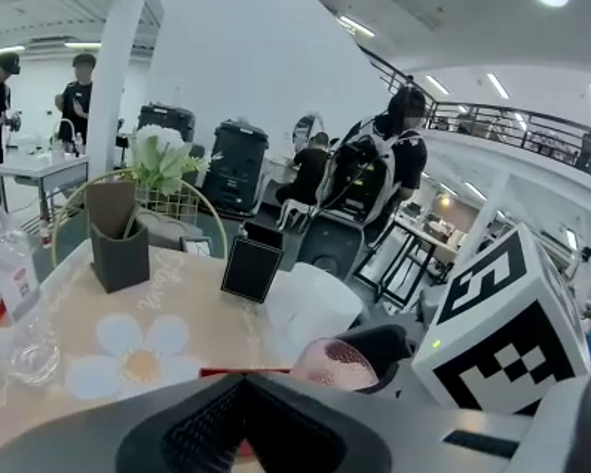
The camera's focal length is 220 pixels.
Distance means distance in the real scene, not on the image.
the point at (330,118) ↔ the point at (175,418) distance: 365.5 cm
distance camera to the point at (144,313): 27.0 cm
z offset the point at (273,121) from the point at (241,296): 251.4 cm
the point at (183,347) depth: 25.2 cm
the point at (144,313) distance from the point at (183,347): 8.5 cm
